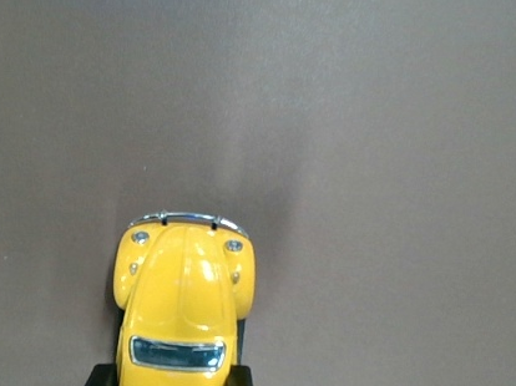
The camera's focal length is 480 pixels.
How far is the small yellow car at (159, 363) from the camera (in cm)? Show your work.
Actual size ~ 3.3 cm
Opposite edges: (117, 362), (229, 366)
Apparent size = sqrt((229 - 117)**2 + (366 - 362)**2) = 112 px
Distance = focal length * actual size / apparent size = 480 * 3.3 / 112 = 14.1 cm
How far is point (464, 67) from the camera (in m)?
0.19
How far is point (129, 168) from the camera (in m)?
0.18
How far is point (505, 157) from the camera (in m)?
0.19
